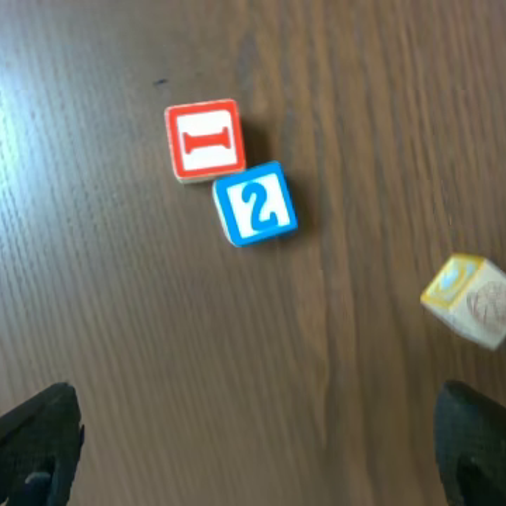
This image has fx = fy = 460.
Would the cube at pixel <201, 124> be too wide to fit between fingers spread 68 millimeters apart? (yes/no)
No

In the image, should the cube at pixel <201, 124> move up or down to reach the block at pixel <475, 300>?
Down

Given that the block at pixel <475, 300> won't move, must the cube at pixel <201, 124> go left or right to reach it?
Right

